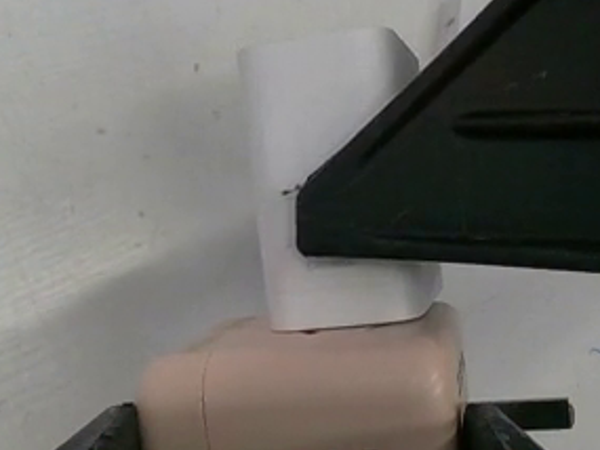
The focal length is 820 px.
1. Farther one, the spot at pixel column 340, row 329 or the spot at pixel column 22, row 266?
the spot at pixel column 22, row 266
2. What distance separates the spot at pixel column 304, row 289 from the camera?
about 0.151 m
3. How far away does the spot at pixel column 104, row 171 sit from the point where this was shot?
about 0.270 m
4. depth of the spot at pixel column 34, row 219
about 0.256 m
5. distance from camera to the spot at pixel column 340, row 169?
about 0.146 m
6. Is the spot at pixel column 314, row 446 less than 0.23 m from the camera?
yep
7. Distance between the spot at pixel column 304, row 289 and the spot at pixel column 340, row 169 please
about 0.023 m
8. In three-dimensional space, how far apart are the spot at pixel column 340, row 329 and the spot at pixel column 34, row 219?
about 0.138 m
